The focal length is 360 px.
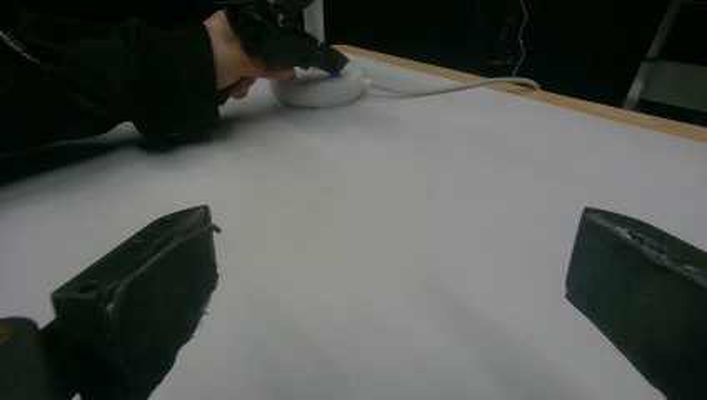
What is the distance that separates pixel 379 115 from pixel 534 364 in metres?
0.293

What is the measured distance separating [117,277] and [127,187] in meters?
0.275

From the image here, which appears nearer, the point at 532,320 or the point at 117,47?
the point at 532,320

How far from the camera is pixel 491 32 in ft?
5.788

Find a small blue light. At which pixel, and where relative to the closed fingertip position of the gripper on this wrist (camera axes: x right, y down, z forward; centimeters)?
[334, 77], offset (-3.0, -14.4, 29.5)

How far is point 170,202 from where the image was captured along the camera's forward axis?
0.276 metres

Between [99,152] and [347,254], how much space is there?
10.92 inches

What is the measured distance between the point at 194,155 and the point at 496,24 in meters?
1.881

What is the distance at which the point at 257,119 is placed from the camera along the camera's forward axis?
398 mm

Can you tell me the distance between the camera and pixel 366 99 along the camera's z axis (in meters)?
0.440

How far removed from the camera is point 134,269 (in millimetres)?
63

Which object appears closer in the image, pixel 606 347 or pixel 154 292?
pixel 154 292

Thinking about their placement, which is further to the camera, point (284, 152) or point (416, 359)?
point (284, 152)

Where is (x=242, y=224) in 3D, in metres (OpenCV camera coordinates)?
(-0.077, 0.017, 0.253)

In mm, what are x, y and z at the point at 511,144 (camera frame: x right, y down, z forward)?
(149, -52, 340)

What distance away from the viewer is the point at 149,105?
1.040 ft

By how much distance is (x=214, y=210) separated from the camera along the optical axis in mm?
267

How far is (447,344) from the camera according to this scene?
0.577ft
